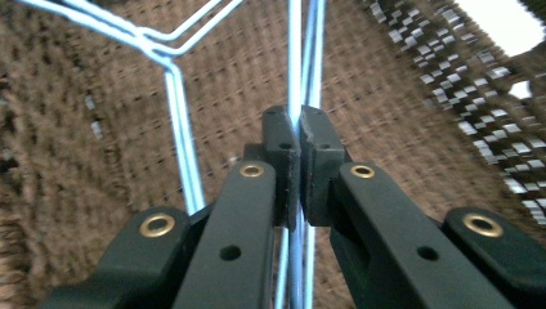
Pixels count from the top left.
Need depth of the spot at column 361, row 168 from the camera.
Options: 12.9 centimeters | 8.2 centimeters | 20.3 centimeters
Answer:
8.2 centimeters
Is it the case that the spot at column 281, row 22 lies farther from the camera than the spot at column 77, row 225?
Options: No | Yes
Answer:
Yes
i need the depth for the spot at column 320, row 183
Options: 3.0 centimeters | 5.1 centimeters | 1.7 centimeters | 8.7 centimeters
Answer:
8.7 centimeters
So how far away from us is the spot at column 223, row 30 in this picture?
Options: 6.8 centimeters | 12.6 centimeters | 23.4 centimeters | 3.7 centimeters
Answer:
23.4 centimeters
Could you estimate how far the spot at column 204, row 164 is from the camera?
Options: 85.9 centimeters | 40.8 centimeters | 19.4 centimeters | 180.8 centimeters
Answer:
19.4 centimeters
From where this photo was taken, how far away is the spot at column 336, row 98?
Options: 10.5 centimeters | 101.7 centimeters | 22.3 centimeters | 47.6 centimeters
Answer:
22.3 centimeters
